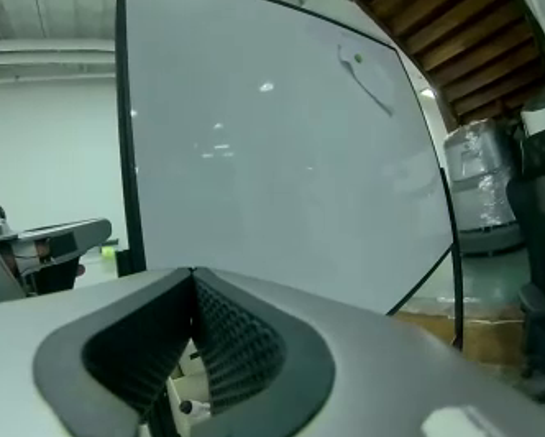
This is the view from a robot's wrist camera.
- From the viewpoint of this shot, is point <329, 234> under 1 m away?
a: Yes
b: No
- a
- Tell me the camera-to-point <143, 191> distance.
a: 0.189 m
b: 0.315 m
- b
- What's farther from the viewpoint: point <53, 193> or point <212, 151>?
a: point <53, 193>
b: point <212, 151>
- a
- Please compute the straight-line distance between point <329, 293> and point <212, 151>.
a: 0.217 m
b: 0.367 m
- b
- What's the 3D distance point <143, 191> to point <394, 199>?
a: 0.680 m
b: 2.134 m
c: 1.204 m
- a
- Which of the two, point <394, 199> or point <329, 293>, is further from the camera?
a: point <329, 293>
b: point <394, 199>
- b
